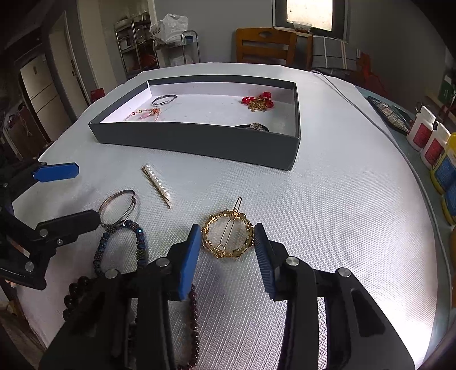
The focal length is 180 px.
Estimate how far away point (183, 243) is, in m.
0.092
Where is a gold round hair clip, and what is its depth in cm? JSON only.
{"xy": [219, 251], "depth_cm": 12.1}
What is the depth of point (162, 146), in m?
0.196
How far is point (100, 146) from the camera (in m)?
0.229
